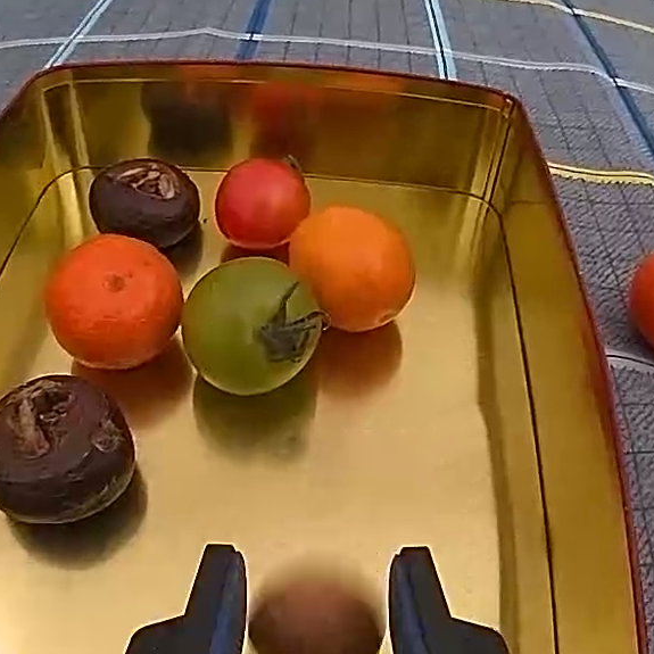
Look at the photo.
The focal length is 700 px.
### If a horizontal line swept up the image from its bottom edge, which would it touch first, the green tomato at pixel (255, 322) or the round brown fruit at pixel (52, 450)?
The round brown fruit

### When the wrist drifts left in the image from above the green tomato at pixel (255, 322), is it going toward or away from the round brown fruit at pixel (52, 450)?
Toward

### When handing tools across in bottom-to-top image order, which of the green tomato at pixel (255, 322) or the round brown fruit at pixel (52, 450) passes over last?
The green tomato

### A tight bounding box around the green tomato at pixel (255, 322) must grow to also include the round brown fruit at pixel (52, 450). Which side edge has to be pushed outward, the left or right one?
Left

